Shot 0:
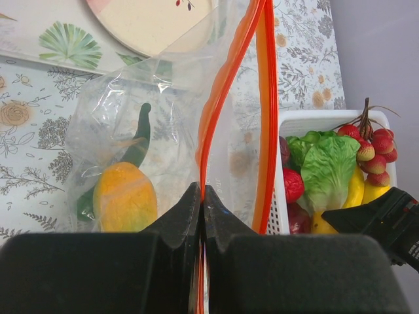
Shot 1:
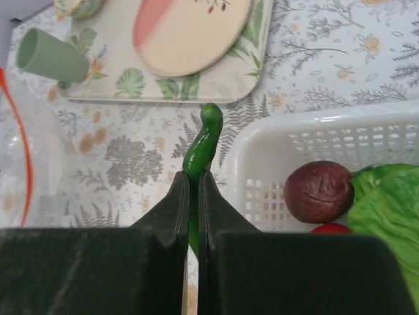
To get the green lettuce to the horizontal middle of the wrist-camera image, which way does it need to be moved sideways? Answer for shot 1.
left
